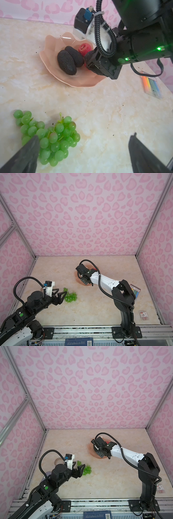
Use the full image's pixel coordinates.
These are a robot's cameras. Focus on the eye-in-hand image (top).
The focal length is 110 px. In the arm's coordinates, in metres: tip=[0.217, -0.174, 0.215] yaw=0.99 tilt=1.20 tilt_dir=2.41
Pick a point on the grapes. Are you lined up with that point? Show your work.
Grapes: at (51, 137)
Going straight down, the gripper lands at: (50, 164)
Gap right in the picture ≈ -0.011 m
Gap up in the picture ≈ 0.038 m
Picture right, in the arm's axes = (cos(yaw), sin(yaw)) = (cos(0.99), sin(0.99)) = (0.549, 0.836)
Picture up, in the arm's axes = (-sin(yaw), cos(yaw)) = (-0.836, 0.549)
Move = gap right × picture right + gap up × picture up = -0.011 × (0.549, 0.836) + 0.038 × (-0.836, 0.549) = (-0.038, 0.012) m
New position = tip + move = (0.217, -0.174) + (-0.038, 0.012) = (0.179, -0.162) m
Distance to move = √((-0.038)² + 0.012²) = 0.040 m
Lined up (within 0.02 m)? 0.040 ≥ 0.02, so no
